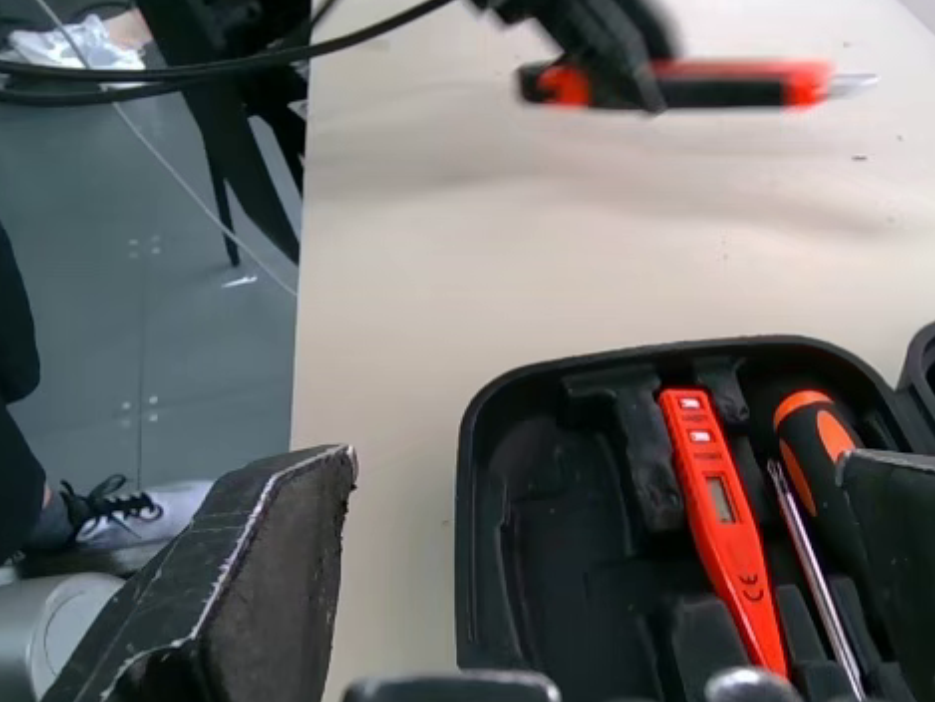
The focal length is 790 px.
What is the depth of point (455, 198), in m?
0.377
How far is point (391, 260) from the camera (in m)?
0.352
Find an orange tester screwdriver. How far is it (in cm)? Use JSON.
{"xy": [718, 507], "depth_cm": 23.3}
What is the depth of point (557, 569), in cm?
23.5
